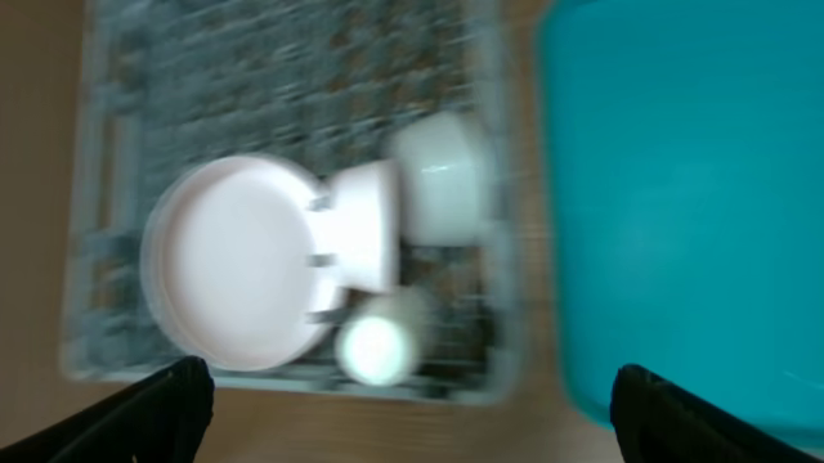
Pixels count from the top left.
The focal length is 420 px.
1. Is the gripper going to be short of the cup near [439, 148] even after moving 30 cm in the direction it points? (yes/no)
No
2. Relative to the gripper, how far over to the left or right is the cup near [439, 148]? Tell me briefly.
2.0 cm to the right.
